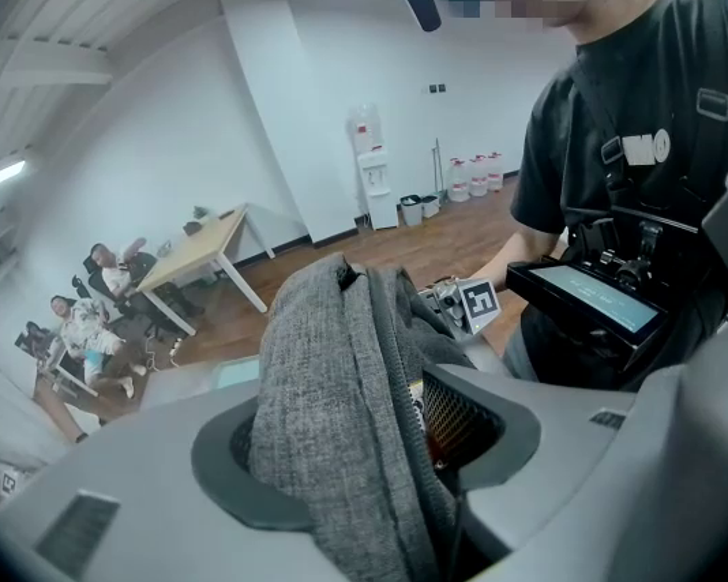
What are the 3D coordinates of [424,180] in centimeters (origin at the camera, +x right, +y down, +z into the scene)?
(78.7, -141.5, 237.6)

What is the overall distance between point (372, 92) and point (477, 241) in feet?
6.192

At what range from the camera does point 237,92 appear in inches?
45.72

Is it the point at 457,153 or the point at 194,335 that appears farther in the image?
the point at 457,153

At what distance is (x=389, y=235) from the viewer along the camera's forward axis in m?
2.290

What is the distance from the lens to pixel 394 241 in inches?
85.80

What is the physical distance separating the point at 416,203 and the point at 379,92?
1292 mm

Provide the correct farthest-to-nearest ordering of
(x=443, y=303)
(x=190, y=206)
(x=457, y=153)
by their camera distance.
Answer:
(x=457, y=153), (x=190, y=206), (x=443, y=303)

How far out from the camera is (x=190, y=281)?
222.6 centimetres

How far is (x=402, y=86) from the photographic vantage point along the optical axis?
1.533 meters

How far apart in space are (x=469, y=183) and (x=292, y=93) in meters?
2.446

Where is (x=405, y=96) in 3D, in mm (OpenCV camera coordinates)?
(442, -2054, 1614)

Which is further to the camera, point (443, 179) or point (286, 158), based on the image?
point (443, 179)

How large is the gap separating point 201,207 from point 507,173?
4254 millimetres

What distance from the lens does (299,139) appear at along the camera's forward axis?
1.556 meters

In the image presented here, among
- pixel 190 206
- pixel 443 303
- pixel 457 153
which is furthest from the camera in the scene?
pixel 457 153

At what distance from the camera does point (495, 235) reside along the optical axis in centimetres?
195.2

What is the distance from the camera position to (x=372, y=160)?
186.9 centimetres

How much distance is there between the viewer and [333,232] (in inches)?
89.64

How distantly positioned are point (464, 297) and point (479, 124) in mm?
3056

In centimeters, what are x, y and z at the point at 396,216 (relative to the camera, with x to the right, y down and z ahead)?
(38.3, -89.3, 234.4)

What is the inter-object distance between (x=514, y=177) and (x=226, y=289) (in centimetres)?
452.5
